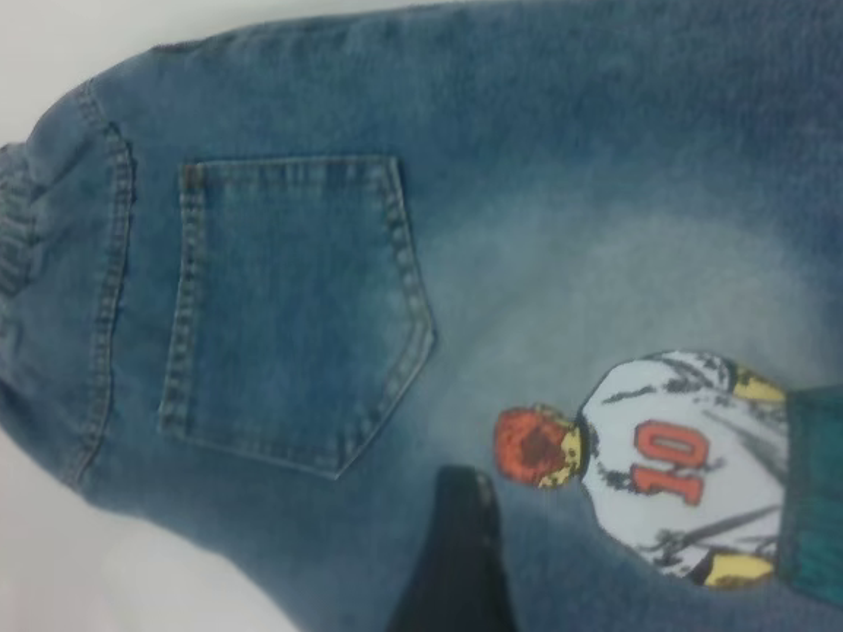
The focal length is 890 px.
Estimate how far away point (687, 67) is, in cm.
26.8
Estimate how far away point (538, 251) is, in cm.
29.4
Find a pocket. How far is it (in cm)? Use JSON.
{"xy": [294, 311], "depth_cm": 35.6}
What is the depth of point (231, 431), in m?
0.37
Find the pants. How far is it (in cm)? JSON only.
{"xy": [500, 224], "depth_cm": 30.4}
